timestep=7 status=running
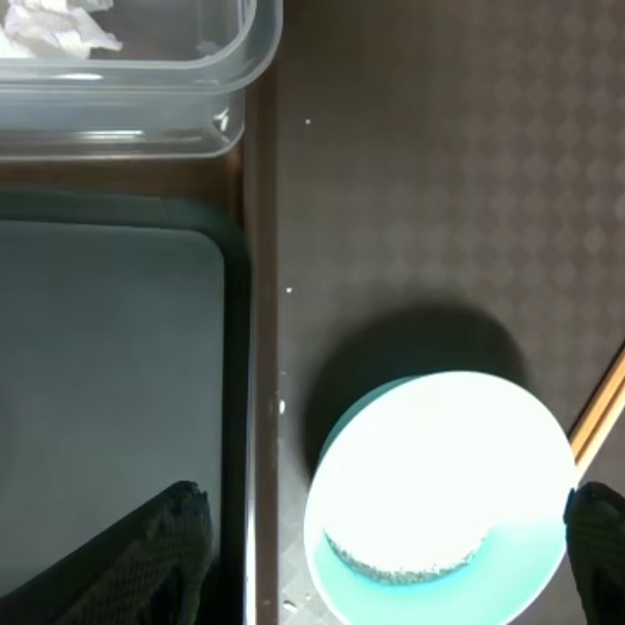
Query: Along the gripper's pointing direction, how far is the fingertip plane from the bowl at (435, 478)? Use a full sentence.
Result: Along the gripper's pointing direction, the bowl at (435, 478) lies ahead of the fingertips by 5.5 in.
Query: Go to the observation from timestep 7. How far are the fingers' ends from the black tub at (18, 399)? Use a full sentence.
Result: The black tub at (18, 399) is located 7.8 in from the end effector's fingertips.
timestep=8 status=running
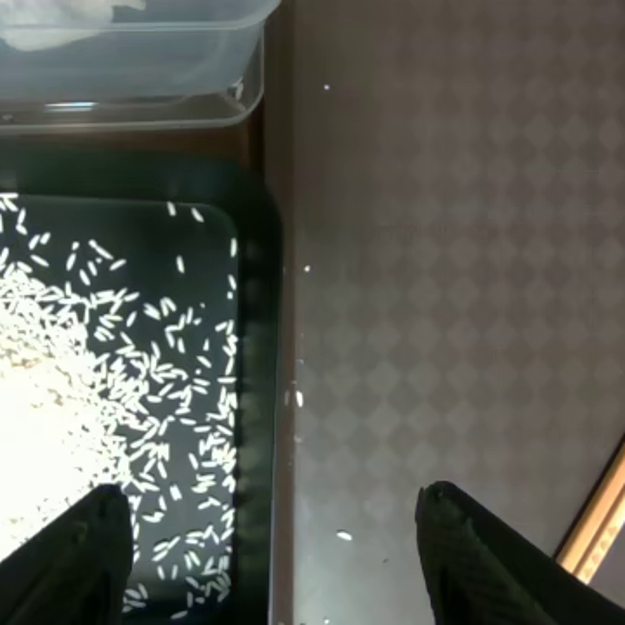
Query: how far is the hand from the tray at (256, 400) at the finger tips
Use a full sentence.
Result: The tray at (256, 400) sits 5.1 in from the gripper's fingertips.
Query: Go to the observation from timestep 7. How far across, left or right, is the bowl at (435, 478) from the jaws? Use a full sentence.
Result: Measured sideways from the fingers, the position of the bowl at (435, 478) is 0.9 in right.
